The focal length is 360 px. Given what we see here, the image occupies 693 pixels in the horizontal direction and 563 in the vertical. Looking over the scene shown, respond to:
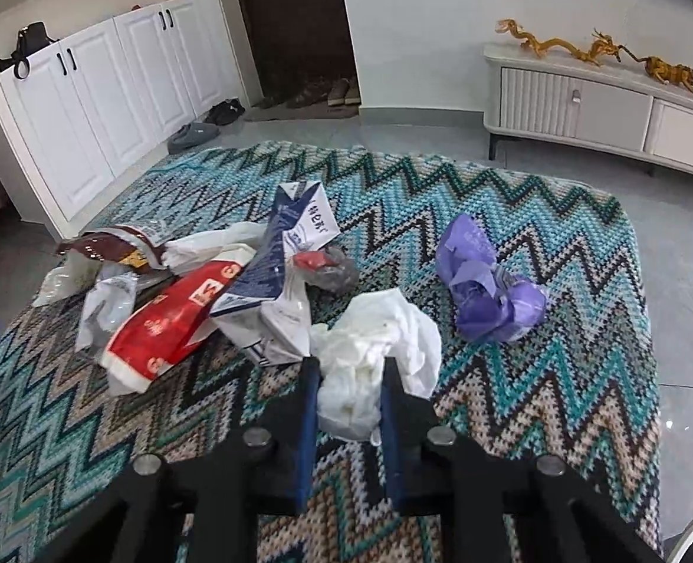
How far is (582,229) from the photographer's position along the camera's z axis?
252 mm

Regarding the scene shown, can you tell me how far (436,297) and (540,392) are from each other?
9.2cm

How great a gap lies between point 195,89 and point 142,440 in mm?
2315

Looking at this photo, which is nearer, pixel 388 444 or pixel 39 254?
pixel 388 444

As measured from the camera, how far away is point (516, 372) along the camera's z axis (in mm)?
185

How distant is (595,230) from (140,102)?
2100 mm

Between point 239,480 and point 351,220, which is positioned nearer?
point 239,480

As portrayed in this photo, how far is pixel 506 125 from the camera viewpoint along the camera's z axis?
1109 mm

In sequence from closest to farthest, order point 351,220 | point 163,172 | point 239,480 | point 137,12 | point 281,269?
point 239,480, point 281,269, point 351,220, point 163,172, point 137,12

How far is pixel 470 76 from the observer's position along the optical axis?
4.128 ft

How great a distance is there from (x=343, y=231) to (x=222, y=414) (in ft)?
0.565

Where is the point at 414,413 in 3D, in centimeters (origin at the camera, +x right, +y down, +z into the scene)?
(1.8, 3.6, 9.3)

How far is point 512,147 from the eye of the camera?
4.192 ft

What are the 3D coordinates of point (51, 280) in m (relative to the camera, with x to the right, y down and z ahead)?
(-0.295, 0.001, 0.273)

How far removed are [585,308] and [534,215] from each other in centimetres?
10.2

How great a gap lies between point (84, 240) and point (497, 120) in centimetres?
126.4

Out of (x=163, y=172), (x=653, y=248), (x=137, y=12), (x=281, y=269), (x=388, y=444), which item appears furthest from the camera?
(x=137, y=12)

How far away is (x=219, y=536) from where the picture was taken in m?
0.049

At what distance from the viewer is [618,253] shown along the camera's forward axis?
228 mm

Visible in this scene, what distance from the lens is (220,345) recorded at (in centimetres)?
23.4

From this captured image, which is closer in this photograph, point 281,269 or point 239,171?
point 281,269

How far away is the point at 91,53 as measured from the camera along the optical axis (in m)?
1.172

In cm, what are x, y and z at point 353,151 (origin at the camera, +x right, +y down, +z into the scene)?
(0.8, -14.1, 37.6)
